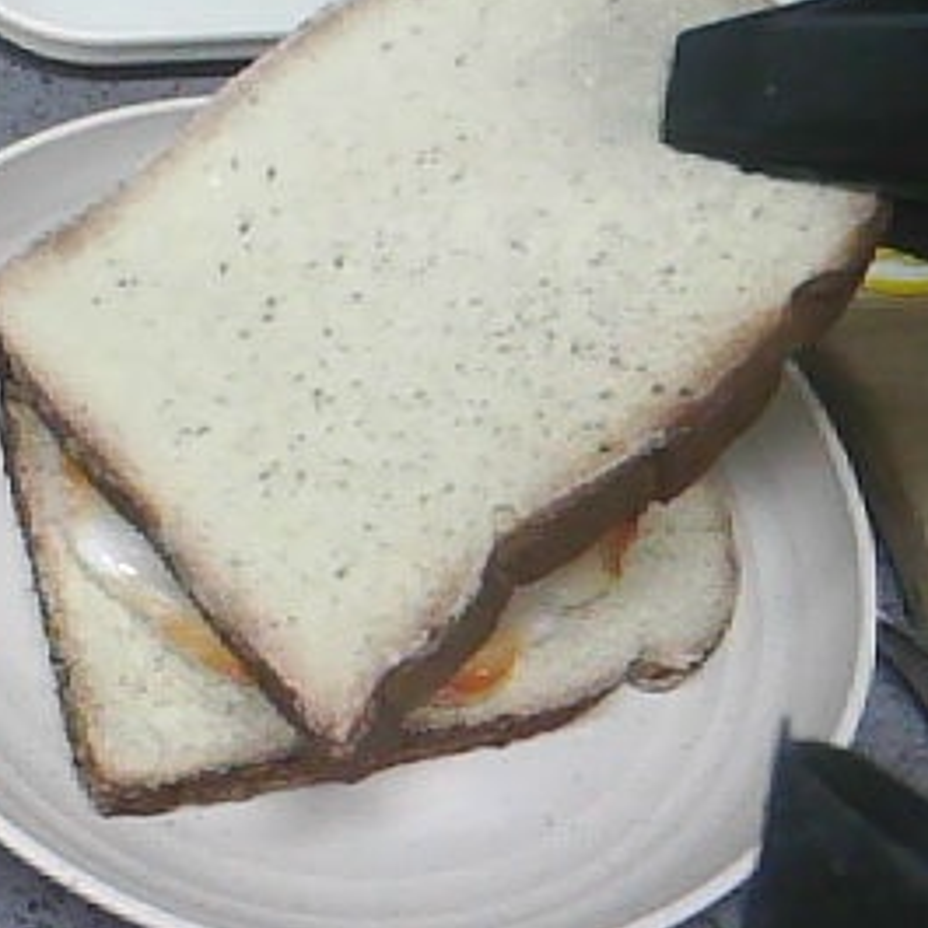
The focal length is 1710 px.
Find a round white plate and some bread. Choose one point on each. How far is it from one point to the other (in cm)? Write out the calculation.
Round white plate: pixel (530, 856), depth ≈ 29.3 cm
Bread: pixel (414, 320), depth ≈ 27.2 cm
Offset across the image ≈ 9.2 cm
Depth offset = 29.3 - 27.2 = 2.1 cm
Distance = √(offset across the image² + depth offset²) = √(9.2² + 2.1²) = 9.4 cm
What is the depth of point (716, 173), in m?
0.277
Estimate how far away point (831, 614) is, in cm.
31.9
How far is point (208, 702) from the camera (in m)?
0.287
